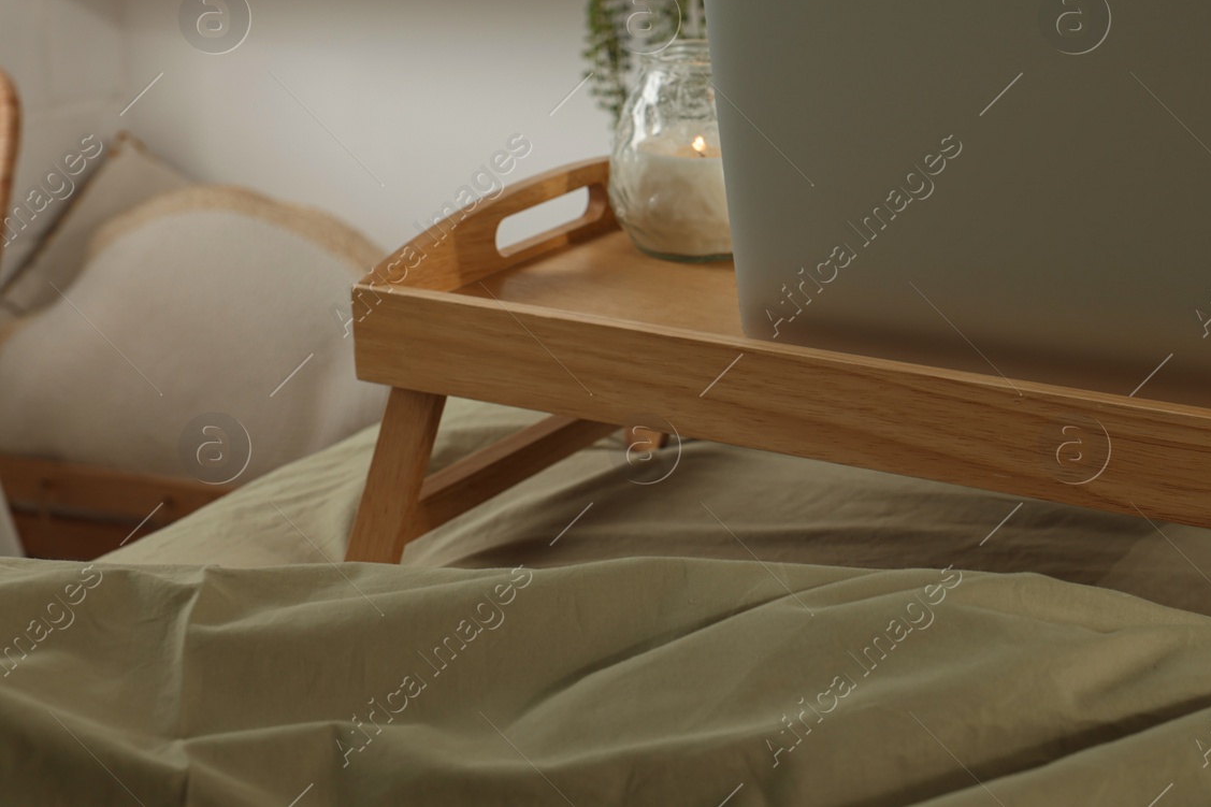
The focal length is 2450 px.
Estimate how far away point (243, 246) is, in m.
2.129
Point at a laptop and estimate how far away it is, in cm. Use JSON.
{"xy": [1106, 141], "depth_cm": 115.4}
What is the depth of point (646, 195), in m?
1.408
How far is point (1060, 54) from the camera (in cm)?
114.6
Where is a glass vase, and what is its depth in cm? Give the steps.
Position in the image: (671, 159)
Edge pixels: (667, 46), (675, 261)
Apparent size = √((675 - 667)² + (261 - 46)²) = 215 px
True size ≈ 12.4 cm
Distance = focal length × true size / apparent size = 2450 × 12.4 / 215 = 141.3 cm
